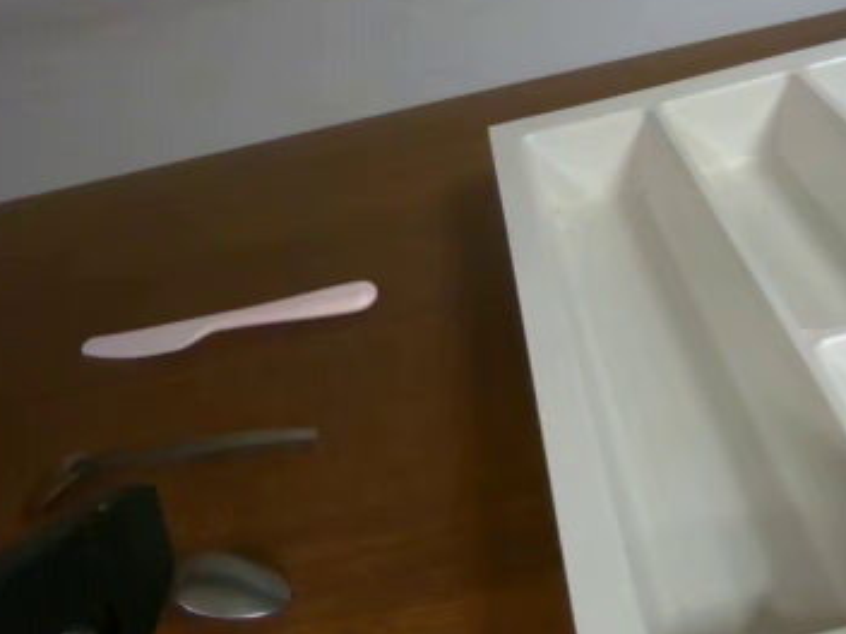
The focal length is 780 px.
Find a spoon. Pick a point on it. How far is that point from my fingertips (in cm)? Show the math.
Where the fingertips would meet: at (535, 520), depth ≈ 9.5 cm
Spoon: at (229, 589), depth ≈ 28.0 cm
Ahead = object depth − fingertip depth = 28.0 − 9.5 = 18.5 cm
Right of the fingertips ≈ -11.2 cm
Down from the fingertips ≈ 9.1 cm
Total distance = √(ahead² + right² + down²) = √(18.5² + (-11.2)² + 9.1²) = 23.5 cm
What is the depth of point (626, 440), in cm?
31.1
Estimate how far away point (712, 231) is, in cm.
34.5
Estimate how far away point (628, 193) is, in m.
0.44
